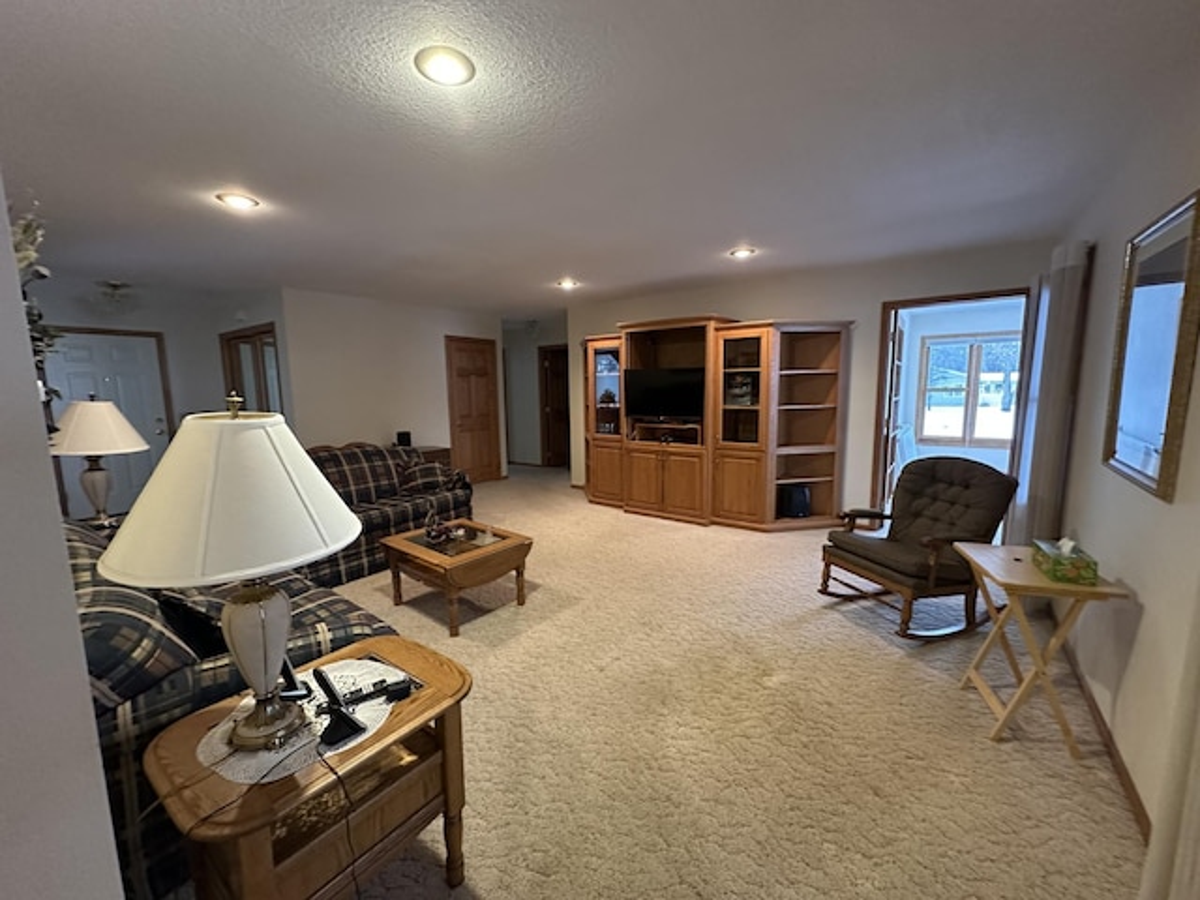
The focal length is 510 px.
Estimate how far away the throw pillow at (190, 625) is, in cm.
169.0
